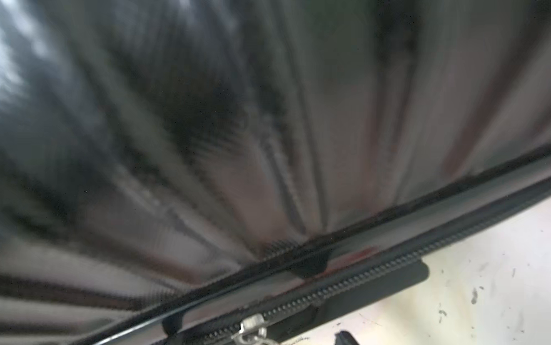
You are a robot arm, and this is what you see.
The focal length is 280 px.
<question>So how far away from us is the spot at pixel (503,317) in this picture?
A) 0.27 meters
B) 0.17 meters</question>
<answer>B</answer>
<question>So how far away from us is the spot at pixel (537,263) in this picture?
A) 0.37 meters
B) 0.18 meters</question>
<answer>B</answer>
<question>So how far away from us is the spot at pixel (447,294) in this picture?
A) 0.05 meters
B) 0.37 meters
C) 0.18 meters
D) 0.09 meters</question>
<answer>C</answer>
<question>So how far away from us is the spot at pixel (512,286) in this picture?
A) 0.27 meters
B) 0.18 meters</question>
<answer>B</answer>
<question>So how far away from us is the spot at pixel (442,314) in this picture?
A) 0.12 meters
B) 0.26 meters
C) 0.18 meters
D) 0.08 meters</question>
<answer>C</answer>
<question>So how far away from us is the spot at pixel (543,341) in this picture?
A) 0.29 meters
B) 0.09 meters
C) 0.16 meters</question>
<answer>C</answer>
